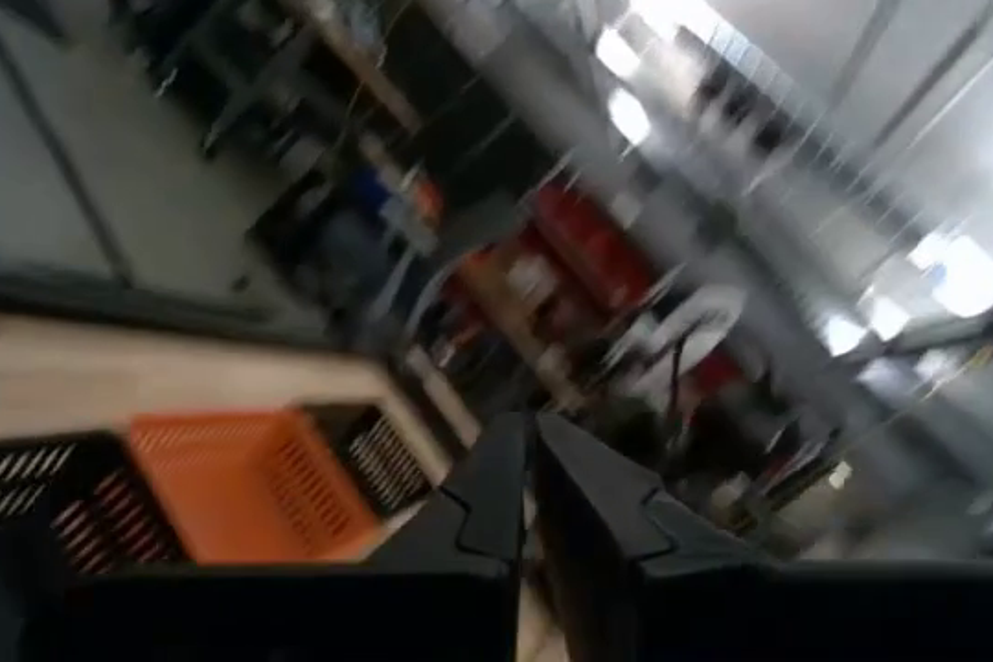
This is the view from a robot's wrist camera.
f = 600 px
How far ahead of the fingertips, along the gripper's axis, is the orange basket at (x=262, y=499) (centimeters)? Roughly is fine. -> 26 cm
How far ahead of the fingertips, along the gripper's axis, is the black basket at (x=28, y=513) (centimeters)? Roughly is fine. -> 14 cm
Is the black basket at (x=28, y=513) sitting left or right of the fingertips? -> left
